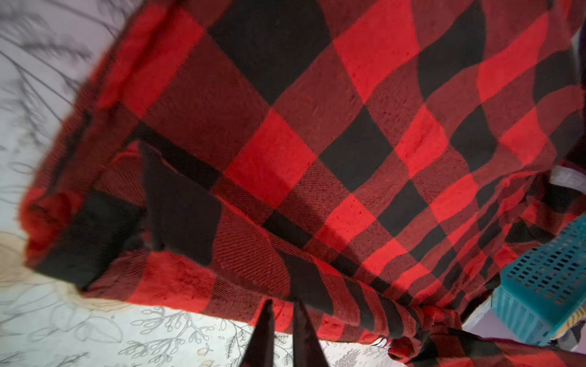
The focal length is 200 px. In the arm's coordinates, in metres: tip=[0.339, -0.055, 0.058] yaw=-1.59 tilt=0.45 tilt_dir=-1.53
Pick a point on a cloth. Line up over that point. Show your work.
Cloth: pixel (318, 153)
Where the gripper would land: (277, 298)
Offset right in the picture ≈ 0.041 m
Offset up in the picture ≈ 0.055 m
Picture right, in the arm's axes = (cos(yaw), sin(yaw)) = (cos(-1.59), sin(-1.59)) = (-0.019, -1.000)
Picture up, in the arm's axes = (-sin(yaw), cos(yaw)) = (1.000, -0.019)
Move = offset right × picture right + offset up × picture up = 0.041 × (-0.019, -1.000) + 0.055 × (1.000, -0.019) = (0.054, -0.042) m
Target = tip + move = (0.339, -0.055) + (0.054, -0.042) = (0.393, -0.097) m
Distance to move = √(0.054² + (-0.042)²) = 0.068 m
Lined up already (within 0.02 m)? 0.068 ≥ 0.02, so no
